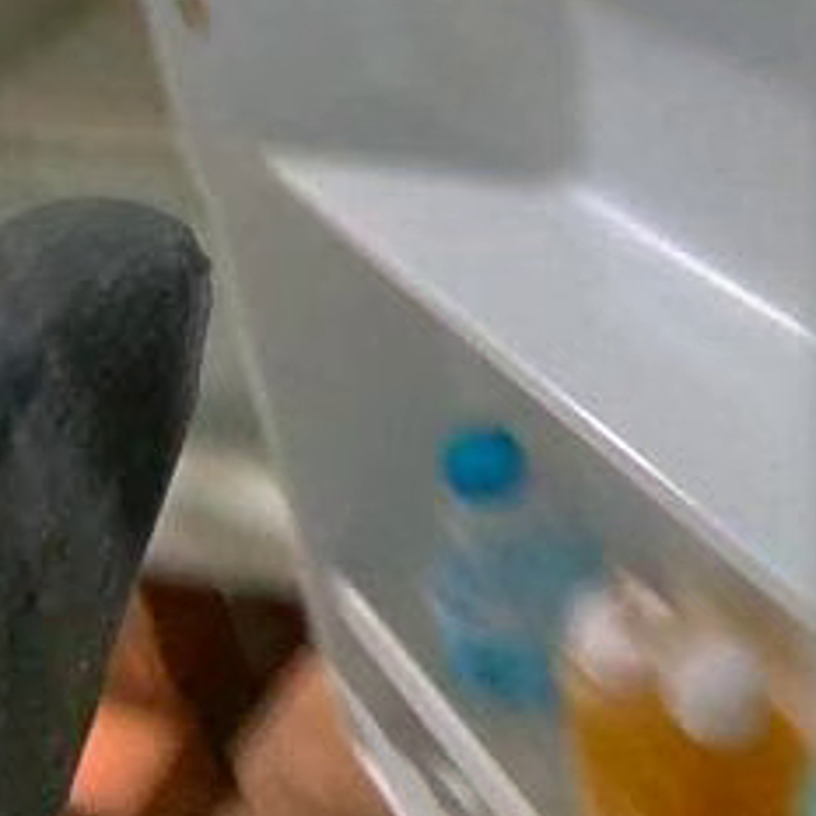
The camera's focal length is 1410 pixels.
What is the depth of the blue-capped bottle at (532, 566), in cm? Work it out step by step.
Physical size ~ 6.6 cm
Edge pixels: (436, 560), (597, 571)
Apparent size = sqrt((597 - 436)**2 + (571 - 560)**2) = 161 px
Distance from the camera = focal length * physical size / apparent size = 1410 * 6.6 / 161 = 57.8 cm
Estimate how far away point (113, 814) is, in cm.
94.6
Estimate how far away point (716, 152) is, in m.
0.401
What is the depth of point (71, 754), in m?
0.081
